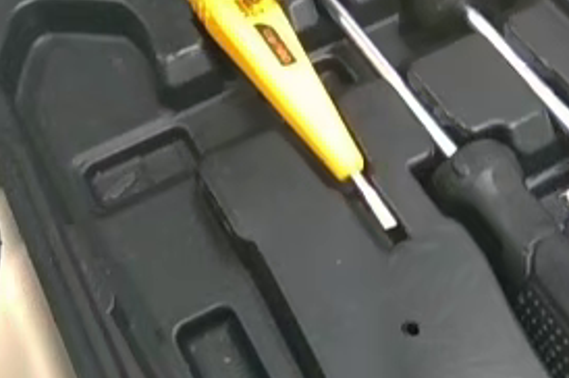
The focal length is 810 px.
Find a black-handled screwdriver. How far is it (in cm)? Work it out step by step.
Pixel: (478, 183)
Endpoints: (478, 238), (539, 199)
Apparent span = sqrt((539 - 478)**2 + (238 - 199)**2) = 72 px
Actual span ~ 1.4 cm
Depth = focal length * actual span / apparent span = 810 * 1.4 / 72 = 15.8 cm
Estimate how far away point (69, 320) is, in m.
0.157
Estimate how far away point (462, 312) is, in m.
0.154
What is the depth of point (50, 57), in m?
0.215
